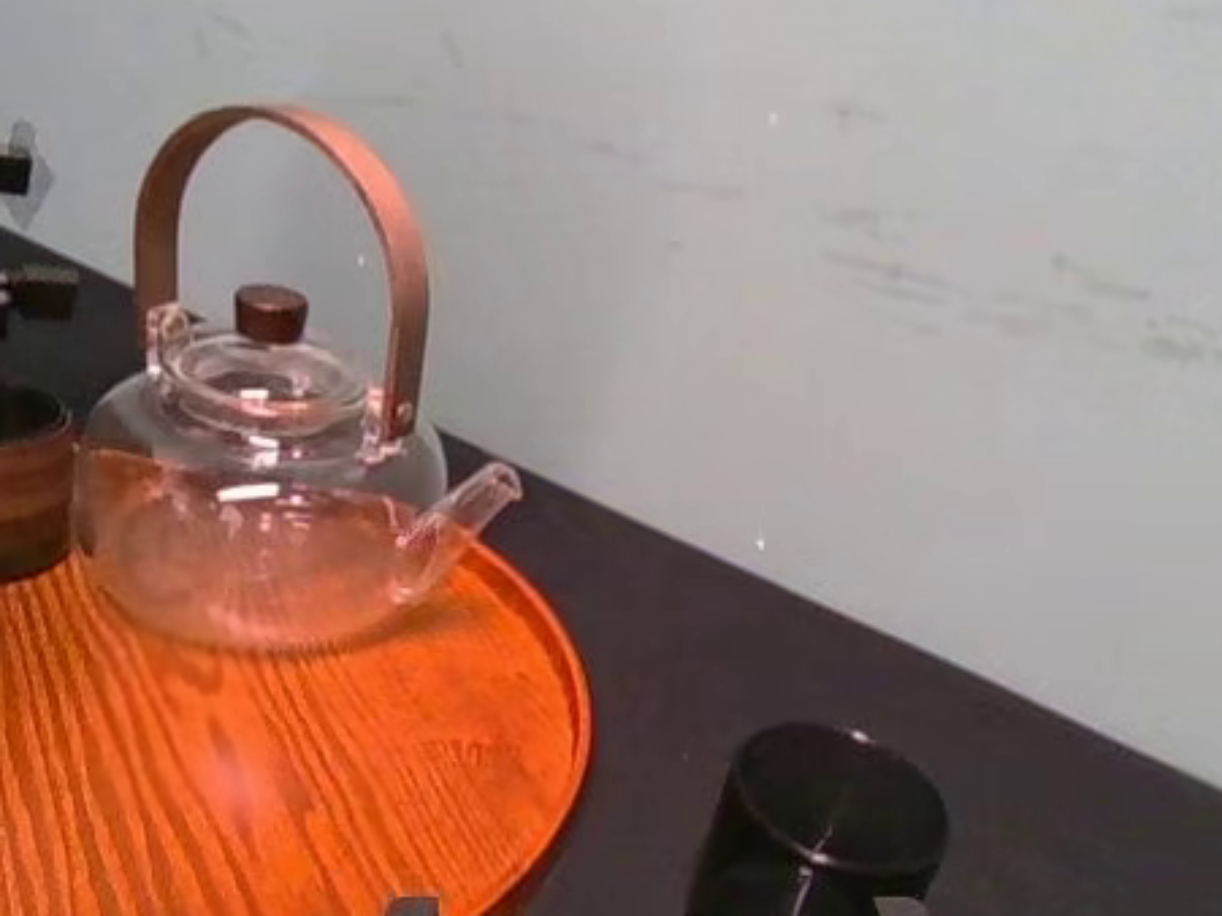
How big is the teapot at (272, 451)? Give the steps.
True span ≈ 18.7 cm
Edge pixels: (154, 156), (348, 639)
Span in pixels = √((348 − 154)² + (639 − 156)²) = 521 px
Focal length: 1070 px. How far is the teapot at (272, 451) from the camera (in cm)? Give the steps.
Depth = focal length × true span ÷ span in pixels = 1070 × 18.7 ÷ 521 = 38.4 cm
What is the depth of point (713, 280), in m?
0.52
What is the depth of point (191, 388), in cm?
37.9
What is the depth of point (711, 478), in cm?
56.1
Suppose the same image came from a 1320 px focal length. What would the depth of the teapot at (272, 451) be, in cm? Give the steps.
Depth = focal length × true span ÷ span in pixels = 1320 × 18.7 ÷ 521 = 47.4 cm
